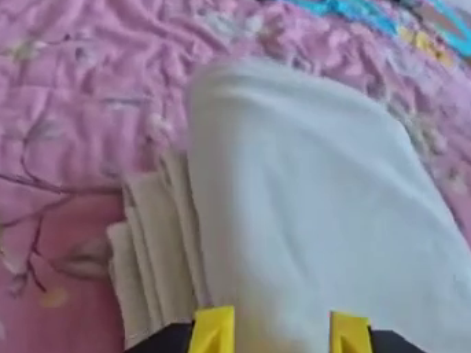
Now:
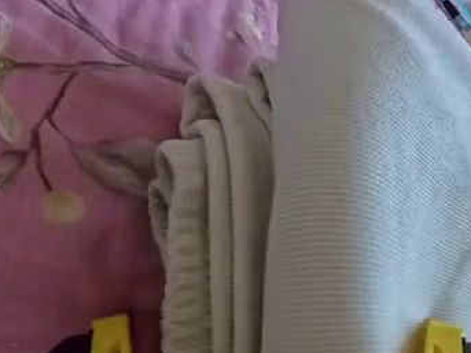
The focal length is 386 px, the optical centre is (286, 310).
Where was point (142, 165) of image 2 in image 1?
[99, 255]
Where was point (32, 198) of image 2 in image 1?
[35, 298]
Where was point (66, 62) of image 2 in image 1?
[35, 211]
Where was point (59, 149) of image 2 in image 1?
[44, 266]
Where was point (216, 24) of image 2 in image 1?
[129, 136]
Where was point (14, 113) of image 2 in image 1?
[12, 254]
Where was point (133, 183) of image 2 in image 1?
[96, 269]
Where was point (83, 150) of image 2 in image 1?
[58, 262]
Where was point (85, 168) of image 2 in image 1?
[62, 271]
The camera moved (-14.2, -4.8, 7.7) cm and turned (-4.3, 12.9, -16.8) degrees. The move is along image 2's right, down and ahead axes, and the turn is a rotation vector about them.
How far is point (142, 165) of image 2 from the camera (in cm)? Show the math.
In image 1: (99, 255)
Lens distortion: too large to triangulate
Depth: about 21.7 cm
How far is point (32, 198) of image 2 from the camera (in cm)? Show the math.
In image 1: (35, 298)
Lens distortion: too large to triangulate
Depth: about 17.2 cm
